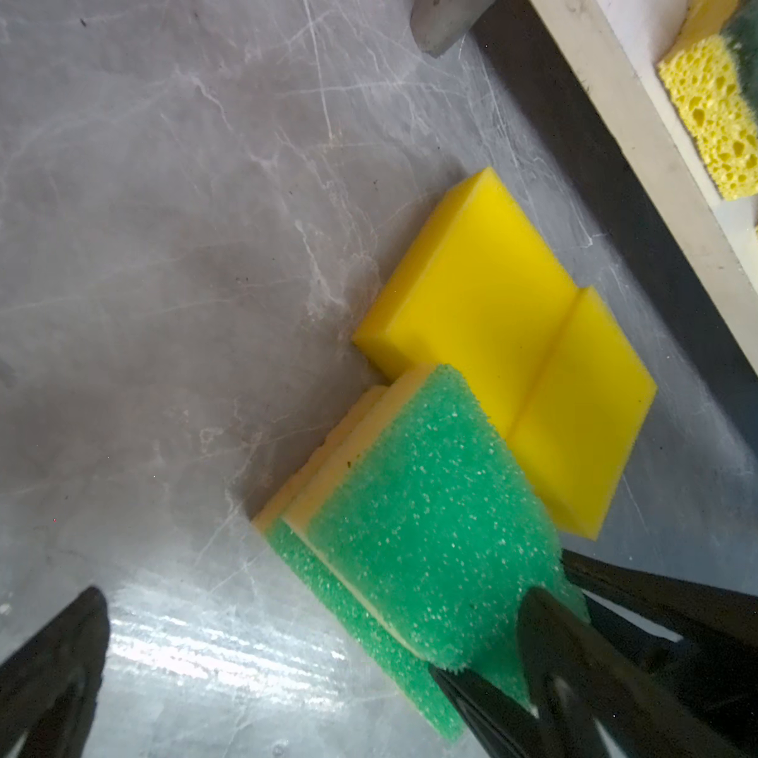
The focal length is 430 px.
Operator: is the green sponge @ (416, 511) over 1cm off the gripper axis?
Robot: yes
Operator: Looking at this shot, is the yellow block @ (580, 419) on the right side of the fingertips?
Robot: yes
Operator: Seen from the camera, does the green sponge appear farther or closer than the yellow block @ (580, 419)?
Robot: closer
